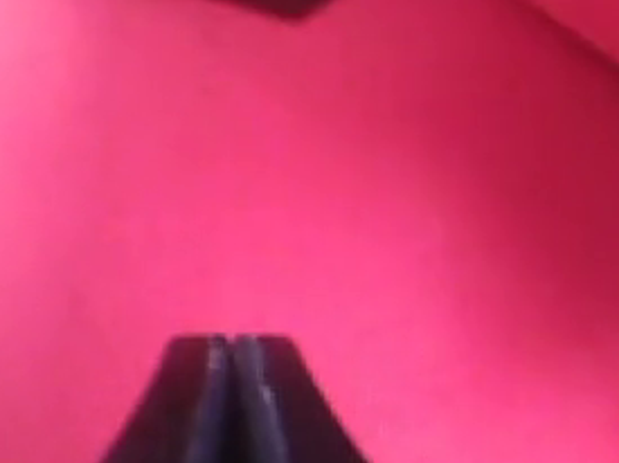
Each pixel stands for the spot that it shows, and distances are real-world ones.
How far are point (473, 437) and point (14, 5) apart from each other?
3.69 inches

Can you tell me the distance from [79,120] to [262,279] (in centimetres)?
3.7

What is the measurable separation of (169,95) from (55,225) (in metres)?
0.026

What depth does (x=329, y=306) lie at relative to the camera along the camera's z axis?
0.505 ft

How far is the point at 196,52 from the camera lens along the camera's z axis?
0.166m

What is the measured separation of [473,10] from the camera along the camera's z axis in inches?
6.64

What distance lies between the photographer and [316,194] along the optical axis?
0.159 metres

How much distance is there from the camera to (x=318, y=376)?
5.94 inches

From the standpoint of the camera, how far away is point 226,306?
0.154 metres

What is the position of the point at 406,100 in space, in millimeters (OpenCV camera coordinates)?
(14, -19, 164)

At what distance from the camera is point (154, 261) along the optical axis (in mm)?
156

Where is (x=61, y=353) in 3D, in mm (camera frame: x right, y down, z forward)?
(-34, 17, 152)

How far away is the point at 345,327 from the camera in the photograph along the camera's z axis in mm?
153

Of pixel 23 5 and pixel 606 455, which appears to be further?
pixel 23 5

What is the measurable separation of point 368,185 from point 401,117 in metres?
0.012

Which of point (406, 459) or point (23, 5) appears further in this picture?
point (23, 5)

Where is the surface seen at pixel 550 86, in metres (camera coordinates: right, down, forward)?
(0.035, -0.021, 0.164)

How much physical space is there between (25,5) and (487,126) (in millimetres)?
73

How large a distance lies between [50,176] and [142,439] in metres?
0.076

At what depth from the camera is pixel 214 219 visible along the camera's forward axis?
0.519ft
